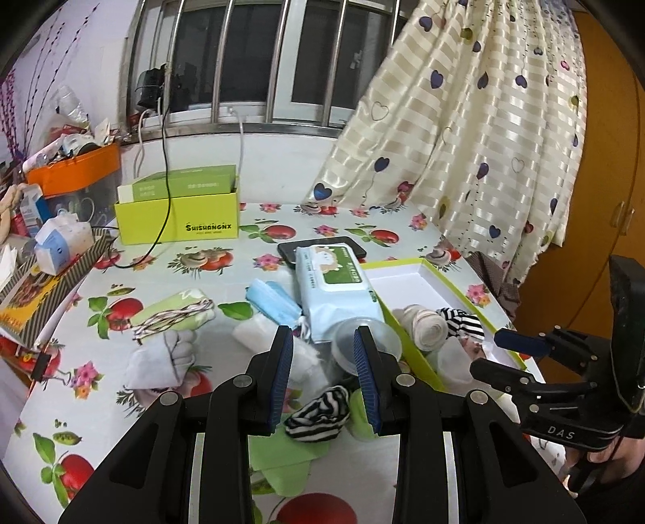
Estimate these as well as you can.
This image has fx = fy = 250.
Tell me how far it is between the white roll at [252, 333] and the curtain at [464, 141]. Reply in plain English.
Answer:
It comes to 71.8 centimetres.
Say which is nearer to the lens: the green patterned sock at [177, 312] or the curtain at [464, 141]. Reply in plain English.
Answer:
Closer: the green patterned sock
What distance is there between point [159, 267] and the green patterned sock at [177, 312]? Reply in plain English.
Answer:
approx 16.9 centimetres
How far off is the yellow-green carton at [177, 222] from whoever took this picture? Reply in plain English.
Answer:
Close to 42.3 centimetres.
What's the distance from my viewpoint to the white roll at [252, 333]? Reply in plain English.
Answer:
I'd say 27.3 centimetres.
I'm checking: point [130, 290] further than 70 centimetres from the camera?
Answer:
No.
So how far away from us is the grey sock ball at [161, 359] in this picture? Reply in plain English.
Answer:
Maybe 19.9 centimetres.
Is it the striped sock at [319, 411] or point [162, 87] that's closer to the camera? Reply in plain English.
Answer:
The striped sock at [319, 411] is closer.
